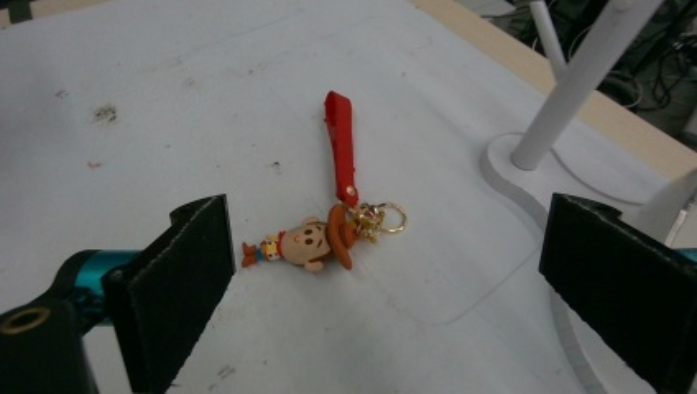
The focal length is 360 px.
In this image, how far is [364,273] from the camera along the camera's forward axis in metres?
0.227

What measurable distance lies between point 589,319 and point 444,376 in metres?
0.133

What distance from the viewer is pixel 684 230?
185 mm

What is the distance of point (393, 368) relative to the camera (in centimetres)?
19.7

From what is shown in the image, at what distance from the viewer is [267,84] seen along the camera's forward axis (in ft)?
1.056

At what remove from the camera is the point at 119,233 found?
23.5 cm

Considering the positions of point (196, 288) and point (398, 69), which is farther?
point (398, 69)

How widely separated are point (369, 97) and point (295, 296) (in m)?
0.187

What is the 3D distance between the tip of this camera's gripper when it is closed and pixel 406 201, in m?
0.150

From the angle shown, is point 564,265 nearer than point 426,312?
Yes

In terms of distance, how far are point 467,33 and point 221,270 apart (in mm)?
384

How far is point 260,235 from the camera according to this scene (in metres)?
0.238

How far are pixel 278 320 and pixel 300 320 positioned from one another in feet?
0.041

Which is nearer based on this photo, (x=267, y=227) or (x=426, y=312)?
(x=426, y=312)

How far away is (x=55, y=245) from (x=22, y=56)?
223mm

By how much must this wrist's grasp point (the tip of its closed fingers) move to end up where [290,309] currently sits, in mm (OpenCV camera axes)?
(-43, 61, 100)

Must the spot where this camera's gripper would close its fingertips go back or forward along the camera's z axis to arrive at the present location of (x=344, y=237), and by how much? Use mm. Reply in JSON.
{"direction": "forward", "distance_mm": 102}

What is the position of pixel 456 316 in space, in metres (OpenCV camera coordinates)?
(0.065, 0.072, 0.215)

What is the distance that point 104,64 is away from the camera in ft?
1.081

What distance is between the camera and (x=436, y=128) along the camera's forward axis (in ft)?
0.984

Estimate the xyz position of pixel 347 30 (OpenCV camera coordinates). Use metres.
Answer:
(0.000, -0.174, 0.373)

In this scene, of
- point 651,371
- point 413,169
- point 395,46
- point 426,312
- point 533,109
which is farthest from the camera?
point 395,46

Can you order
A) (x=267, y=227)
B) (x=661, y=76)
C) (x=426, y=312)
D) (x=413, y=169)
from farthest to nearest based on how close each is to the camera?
(x=661, y=76) → (x=413, y=169) → (x=267, y=227) → (x=426, y=312)

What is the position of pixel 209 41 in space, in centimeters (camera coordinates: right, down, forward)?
(-13.8, -15.4, 35.4)

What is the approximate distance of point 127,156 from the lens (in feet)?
0.890

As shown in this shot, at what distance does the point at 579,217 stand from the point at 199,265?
9.1 cm

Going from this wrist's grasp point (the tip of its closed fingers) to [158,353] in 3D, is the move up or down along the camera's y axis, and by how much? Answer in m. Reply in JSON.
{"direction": "down", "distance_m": 0.022}
